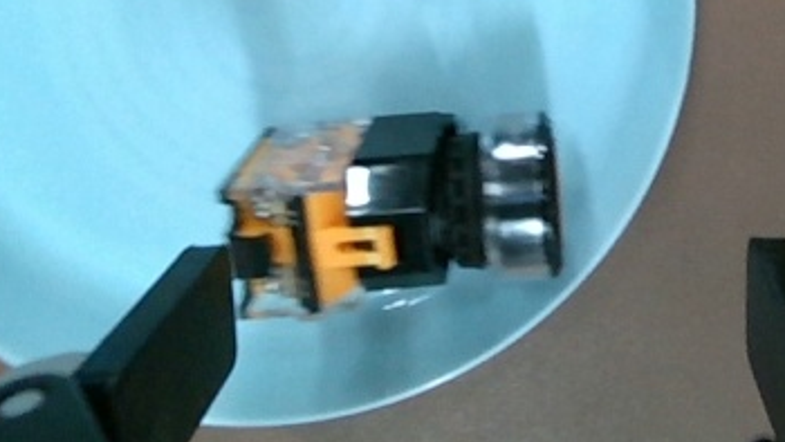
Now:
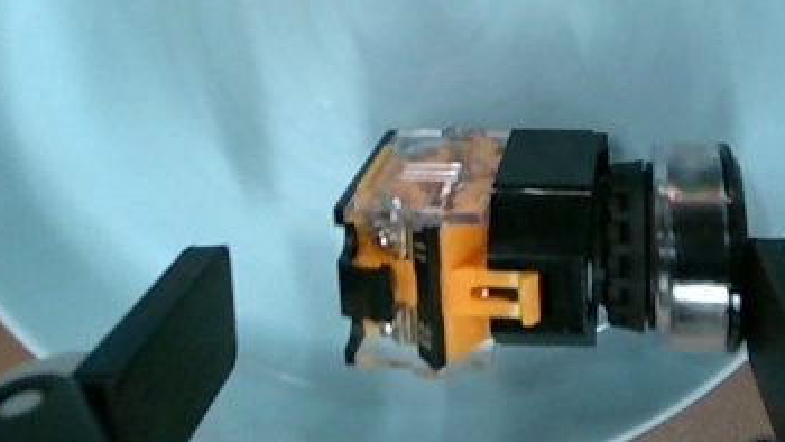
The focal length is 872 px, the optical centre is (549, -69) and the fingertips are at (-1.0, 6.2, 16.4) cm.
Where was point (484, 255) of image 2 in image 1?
[345, 215]
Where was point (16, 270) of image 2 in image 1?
out of view
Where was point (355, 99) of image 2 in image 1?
[235, 94]
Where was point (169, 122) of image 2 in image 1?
[72, 119]
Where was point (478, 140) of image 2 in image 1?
[345, 128]
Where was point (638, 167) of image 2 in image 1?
[472, 136]
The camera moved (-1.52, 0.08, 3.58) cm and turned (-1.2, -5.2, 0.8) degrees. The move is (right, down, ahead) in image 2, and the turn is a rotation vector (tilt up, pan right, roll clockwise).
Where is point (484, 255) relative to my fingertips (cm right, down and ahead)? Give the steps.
Same point in image 1: (345, 215)
Lens distortion: small
Corrected for the turn = (345, 215) rotated by (1.2, 5.2, -0.8) degrees = (432, 193)
Shift in y = 193 - 255 = -62 px
Pixels from centre = 193 - (-69) = 262 px
Depth = (focal length * move down - pixels from centre * move ahead) / shift = (872 * 0.08 - 262 * 3.58) / (-62) = (69.76 - 937.96) / (-62) = -868.2 / (-62) = 14.0 cm
Right of the camera = (x - centre x) * depth / focal length = (484 - 549) * 14.0 / 872 = -1.0 cm
Down from the camera = (y - centre y) * depth / focal length = (255 - (-69)) * 14.0 / 872 = 5.2 cm
Offset = (right, down, depth) - fingertips = (-1.0, 5.2, 14.0) - (-1.0, 6.2, 16.4) = (0.0, -1.0, -2.4) cm
Would the fingertips close on that exact spot? maybe
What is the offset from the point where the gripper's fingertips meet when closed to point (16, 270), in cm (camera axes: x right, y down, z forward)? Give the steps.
Same point in image 1: out of view, so can't triangulate
Depth ≈ 15.6 cm
Right of the camera ≈ -9.7 cm
Down from the camera ≈ 6.1 cm
Offset = (right, down, depth) - fingertips = (-9.7, 6.1, 15.6) - (-1.0, 6.2, 16.4) = (-8.7, -0.1, -0.8) cm
Would the fingertips close on that exact spot? no
